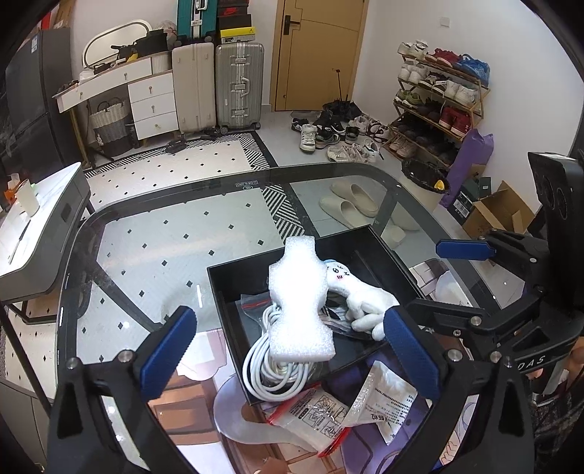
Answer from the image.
Q: camera to the surface at (444,272) distance pls
Options: 86.3 centimeters | 29.6 centimeters | 50.6 centimeters | 147.3 centimeters
A: 29.6 centimeters
Q: Which is the closer of the two, the surface at (215,280) or the surface at (362,154)?
Options: the surface at (362,154) | the surface at (215,280)
A: the surface at (215,280)
Q: How far into the scene is the surface at (238,244), counting from the camera?
Options: 324.4 centimeters | 160.1 centimeters | 79.0 centimeters | 39.0 centimeters
A: 79.0 centimeters
Q: Tell me how far into the scene the surface at (145,126) sits, measured from the camera.
Options: 191.3 centimeters | 80.5 centimeters | 295.0 centimeters | 124.1 centimeters
A: 124.1 centimeters
Q: What is the depth value of the surface at (231,276)?
Options: 2.3 centimeters | 4.7 centimeters | 20.0 centimeters | 9.7 centimeters
A: 20.0 centimeters
Q: distance camera the surface at (370,144)
Options: 130.3 centimeters | 67.8 centimeters
A: 130.3 centimeters
